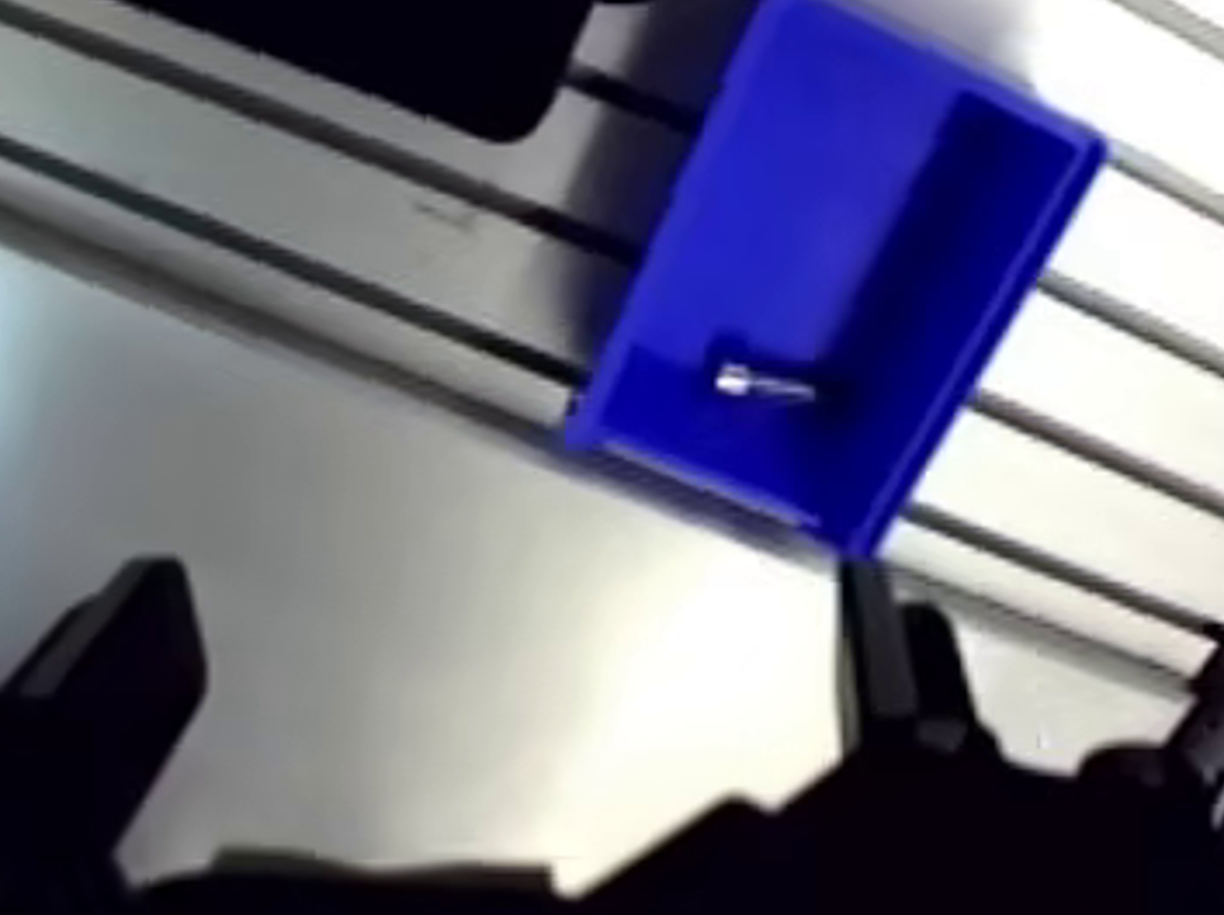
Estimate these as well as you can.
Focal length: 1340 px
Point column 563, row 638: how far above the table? 0.0 centimetres
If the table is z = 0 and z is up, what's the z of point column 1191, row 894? 34.3 centimetres
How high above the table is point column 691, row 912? 34.9 centimetres
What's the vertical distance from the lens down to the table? 41.7 centimetres
